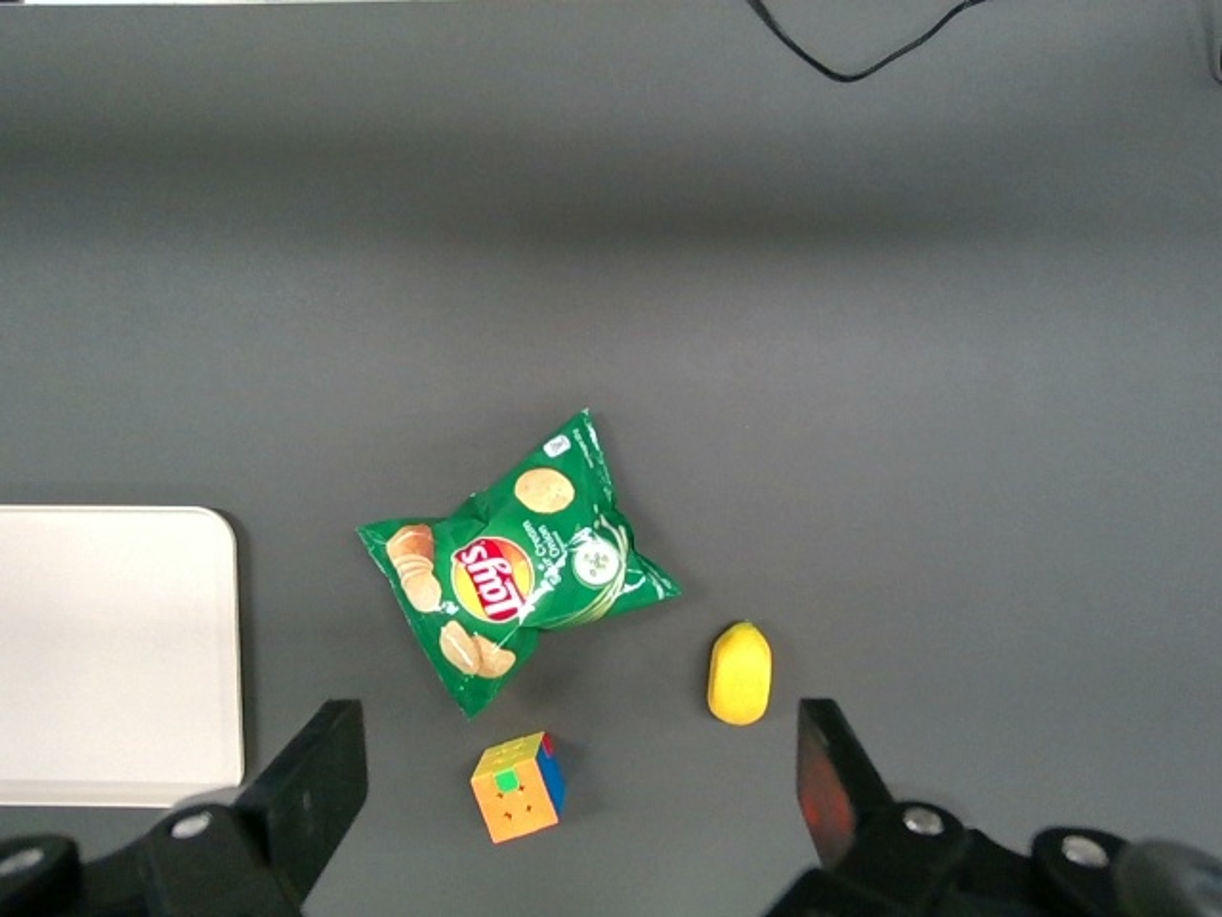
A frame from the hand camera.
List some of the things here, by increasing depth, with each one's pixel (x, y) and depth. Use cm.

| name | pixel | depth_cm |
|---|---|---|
| green chip bag | [548, 545] | 55.5 |
| colorful puzzle cube | [518, 786] | 56.6 |
| yellow plastic object | [739, 679] | 57.5 |

